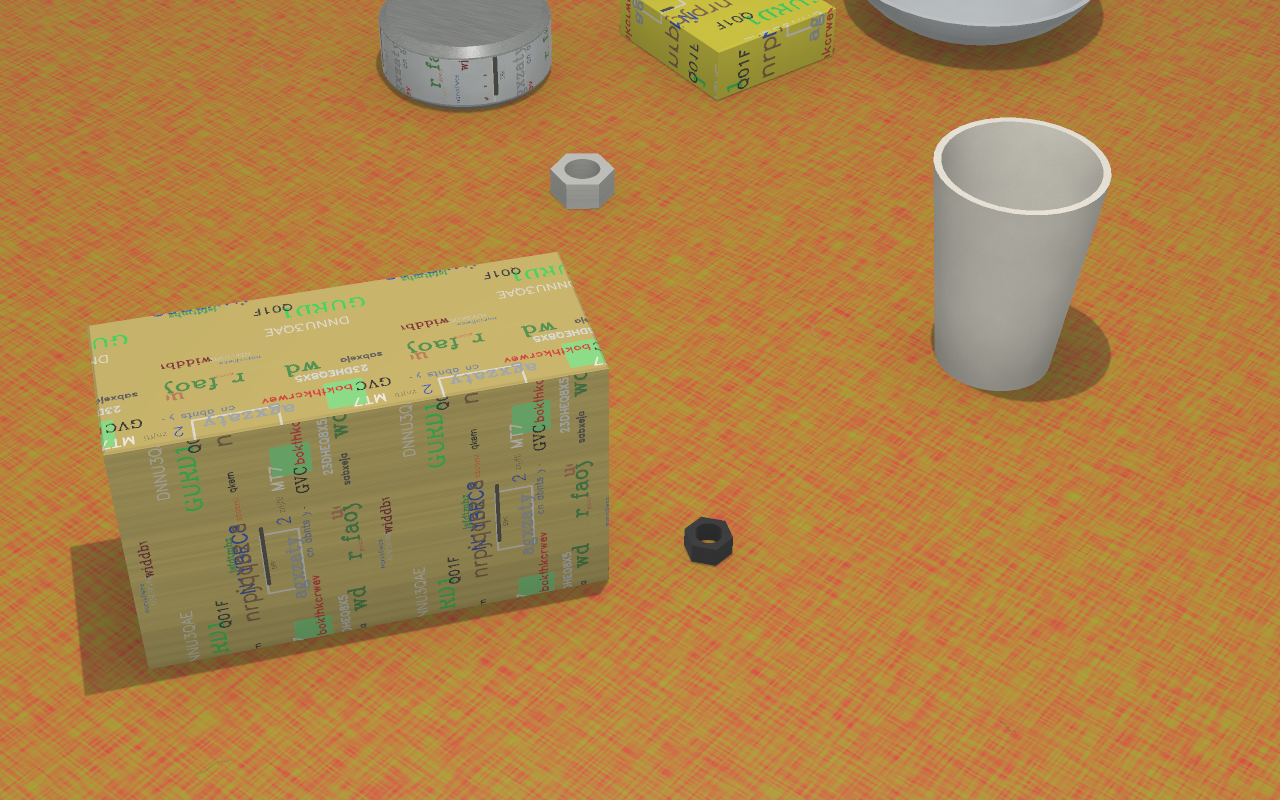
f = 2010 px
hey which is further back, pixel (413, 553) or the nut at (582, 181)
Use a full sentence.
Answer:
For pixel (413, 553) versus the nut at (582, 181), the deeper object is the nut at (582, 181).
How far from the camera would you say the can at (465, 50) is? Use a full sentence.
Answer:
The range from the camera to the can at (465, 50) is 0.964 m.
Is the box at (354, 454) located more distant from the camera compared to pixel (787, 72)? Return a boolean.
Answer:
False
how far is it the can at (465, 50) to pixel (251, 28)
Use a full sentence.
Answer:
The 3D distance between the can at (465, 50) and pixel (251, 28) comes to 0.146 m.
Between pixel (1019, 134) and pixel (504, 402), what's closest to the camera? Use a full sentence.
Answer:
Of pixel (504, 402) and pixel (1019, 134), the one nearer the lens is pixel (504, 402).
